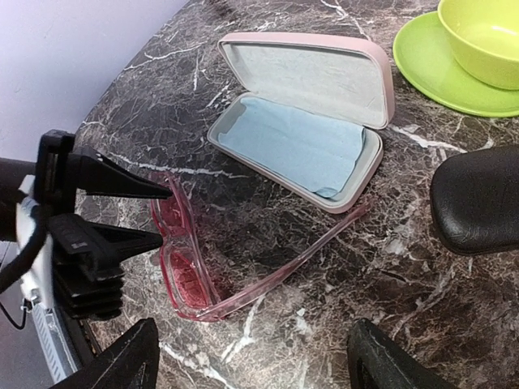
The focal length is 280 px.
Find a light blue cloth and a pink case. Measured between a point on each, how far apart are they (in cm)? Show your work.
Light blue cloth: pixel (310, 149), depth ~ 22.0 cm
Pink case: pixel (330, 76), depth ~ 19.2 cm
Gap in the image plane ~ 5.4 cm
Depth gap = 22.0 - 19.2 = 2.8 cm
Straight-line distance = sqrt(gap in the image plane**2 + depth gap**2) = sqrt(5.4**2 + 2.8**2) = 6.1 cm
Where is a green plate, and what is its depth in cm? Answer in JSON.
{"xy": [424, 58], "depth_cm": 20.0}
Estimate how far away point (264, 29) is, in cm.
35.3
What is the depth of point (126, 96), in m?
0.48
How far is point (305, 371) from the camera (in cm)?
15.3
